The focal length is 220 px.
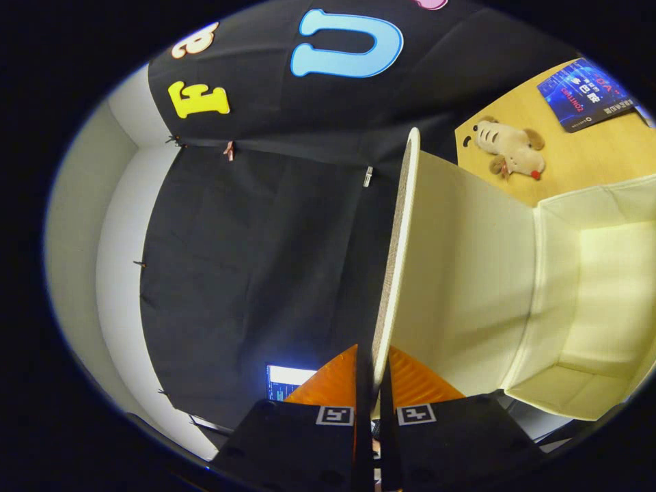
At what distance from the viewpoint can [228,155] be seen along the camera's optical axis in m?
0.98

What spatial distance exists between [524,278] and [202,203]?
3.767 ft

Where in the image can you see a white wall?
(87, 225)

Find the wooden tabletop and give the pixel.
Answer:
(585, 160)

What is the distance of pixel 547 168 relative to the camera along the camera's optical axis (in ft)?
0.86

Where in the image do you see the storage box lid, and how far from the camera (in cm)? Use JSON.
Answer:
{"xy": [463, 272], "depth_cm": 15.7}

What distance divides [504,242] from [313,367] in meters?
0.95

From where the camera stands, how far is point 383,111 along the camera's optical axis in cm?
68.0

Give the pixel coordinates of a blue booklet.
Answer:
(585, 95)

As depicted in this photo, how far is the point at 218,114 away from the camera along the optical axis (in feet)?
2.40

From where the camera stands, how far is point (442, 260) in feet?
0.51

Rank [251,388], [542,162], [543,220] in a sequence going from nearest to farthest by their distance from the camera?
1. [543,220]
2. [542,162]
3. [251,388]

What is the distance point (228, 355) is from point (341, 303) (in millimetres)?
603

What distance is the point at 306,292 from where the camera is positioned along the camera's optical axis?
915 millimetres

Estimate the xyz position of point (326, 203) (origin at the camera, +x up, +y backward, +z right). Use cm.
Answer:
(21.6, -97.9, -1.2)

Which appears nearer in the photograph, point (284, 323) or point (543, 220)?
point (543, 220)

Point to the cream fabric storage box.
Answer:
[613, 287]

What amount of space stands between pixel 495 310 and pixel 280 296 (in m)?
0.84

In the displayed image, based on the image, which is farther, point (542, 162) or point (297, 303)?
point (297, 303)

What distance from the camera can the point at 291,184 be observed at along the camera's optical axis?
0.98 metres

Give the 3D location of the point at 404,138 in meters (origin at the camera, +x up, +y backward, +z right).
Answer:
(0.532, -0.812, 0.297)

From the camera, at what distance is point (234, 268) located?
905 millimetres

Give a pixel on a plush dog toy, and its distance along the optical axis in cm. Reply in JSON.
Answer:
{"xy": [510, 152], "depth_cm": 32.1}
